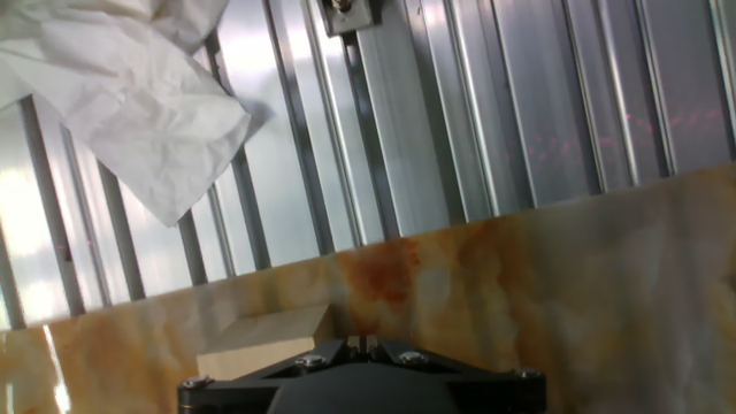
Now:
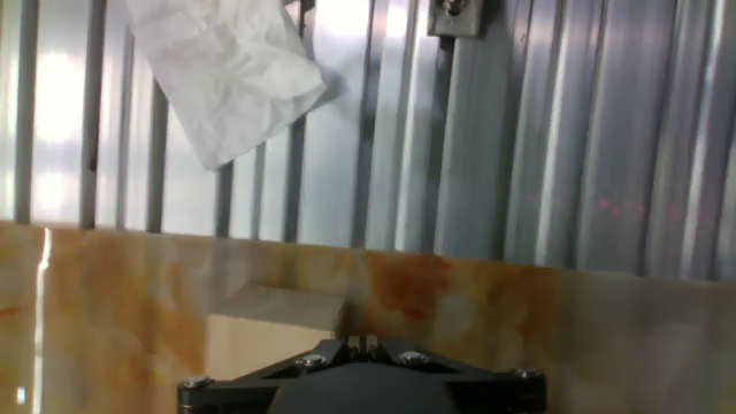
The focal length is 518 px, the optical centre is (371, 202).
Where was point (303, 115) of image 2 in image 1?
[240, 148]
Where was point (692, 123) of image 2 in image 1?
[595, 40]
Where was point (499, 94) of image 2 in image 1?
[410, 72]
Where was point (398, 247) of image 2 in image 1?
[364, 242]
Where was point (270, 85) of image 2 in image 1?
[201, 130]
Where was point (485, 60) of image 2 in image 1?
[388, 45]
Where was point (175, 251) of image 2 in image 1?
[162, 311]
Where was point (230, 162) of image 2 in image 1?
[188, 212]
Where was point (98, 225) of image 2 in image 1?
[87, 309]
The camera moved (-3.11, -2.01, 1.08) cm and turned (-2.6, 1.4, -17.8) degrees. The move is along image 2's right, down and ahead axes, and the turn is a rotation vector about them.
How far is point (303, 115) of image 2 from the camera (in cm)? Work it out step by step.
Match in image 1: (240, 148)
Lens distortion: small
Without the rotation = (240, 148) rotated by (2.6, -1.4, 17.8) degrees = (252, 84)
Parallax in x = 252 - 303 = -51 px
Pixels from centre = 252 - 371 = -119 px
Depth = (focal length · move right - pixels from centre · move ahead) / parallax = (518 · (-3.11) - (-119) · 1.08) / (-51) = (-1610.98 - (-128.52)) / (-51) = -1482.46 / (-51) = 29.1 cm
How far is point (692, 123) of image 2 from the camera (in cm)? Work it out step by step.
Match in image 1: (595, 40)
Lens distortion: small
Without the rotation = (595, 40) rotated by (2.6, -1.4, 17.8) degrees = (625, 91)
Parallax in x = 625 - 692 = -67 px
Pixels from centre = 625 - 371 = 254 px
Depth = (focal length · move right - pixels from centre · move ahead) / parallax = (518 · (-3.11) - 254 · 1.08) / (-67) = (-1610.98 - 274.32) / (-67) = -1885.3 / (-67) = 28.1 cm
